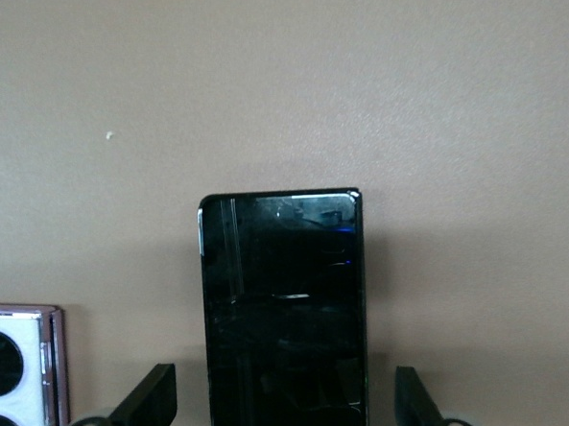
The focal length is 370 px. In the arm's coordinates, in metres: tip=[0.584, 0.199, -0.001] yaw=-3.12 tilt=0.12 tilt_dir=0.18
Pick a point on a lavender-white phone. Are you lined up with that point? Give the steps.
Lavender-white phone: pixel (28, 369)
Going straight down, the gripper lands at: (286, 374)
Offset right in the picture ~ -0.120 m
Offset up in the picture ~ 0.001 m
Picture right, in the arm's axes = (cos(yaw), sin(yaw)) = (cos(-3.12), sin(-3.12)) = (-1.000, -0.022)
Picture up, in the arm's axes = (-sin(yaw), cos(yaw)) = (0.022, -1.000)
Move = offset right * picture right + offset up * picture up = -0.120 * (-1.000, -0.022) + 0.001 * (0.022, -1.000) = (0.120, 0.002) m
New position = tip + move = (0.584, 0.199) + (0.120, 0.002) = (0.704, 0.201) m
Length of the move = sqrt(0.120**2 + 0.002**2) = 0.120 m
Lined up (within 0.02 m)? 0.120 >= 0.02, so no
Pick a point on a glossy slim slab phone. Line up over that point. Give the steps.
Glossy slim slab phone: pixel (281, 320)
Going straight down, the gripper lands at: (286, 374)
Offset right in the picture ~ 0.001 m
Offset up in the picture ~ 0.028 m
Picture right, in the arm's axes = (cos(yaw), sin(yaw)) = (cos(-3.12), sin(-3.12)) = (-1.000, -0.022)
Picture up, in the arm's axes = (-sin(yaw), cos(yaw)) = (0.022, -1.000)
Move = offset right * picture right + offset up * picture up = 0.001 * (-1.000, -0.022) + 0.028 * (0.022, -1.000) = (0.000, -0.028) m
New position = tip + move = (0.584, 0.199) + (0.000, -0.028) = (0.584, 0.171) m
Length of the move = sqrt(0.000**2 + (-0.028)**2) = 0.028 m
Lined up before the move (within 0.02 m)? 0.028 >= 0.02, so no
